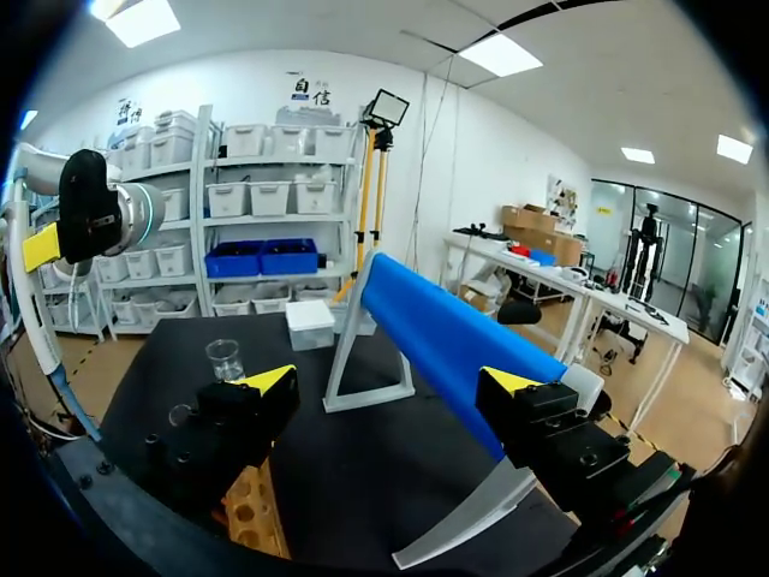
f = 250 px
The white box measures 107 mm across.
